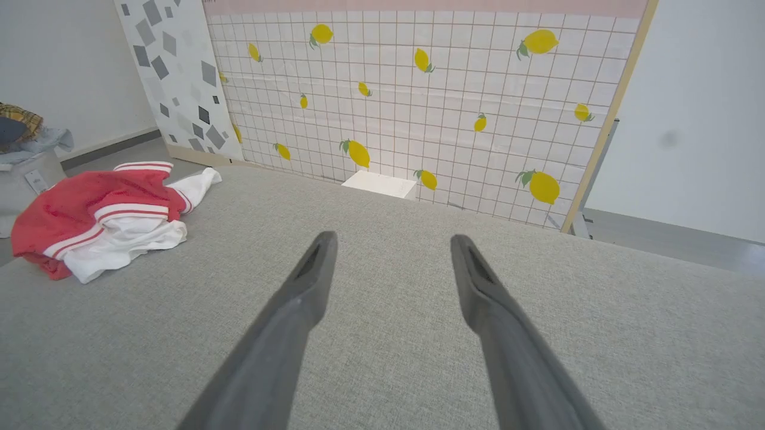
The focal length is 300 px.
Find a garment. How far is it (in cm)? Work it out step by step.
Pixel: (101, 218)
Endpoints: (98, 171), (134, 259)
Span in pixels = √((134 − 98)² + (259 − 171)²) = 95 px
Physical span ≈ 10.6 cm
Depth = focal length × physical span / span in pixels = 300 × 10.6 / 95 = 33.5 cm
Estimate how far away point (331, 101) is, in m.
0.968
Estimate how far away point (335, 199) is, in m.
0.443
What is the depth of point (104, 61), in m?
1.463
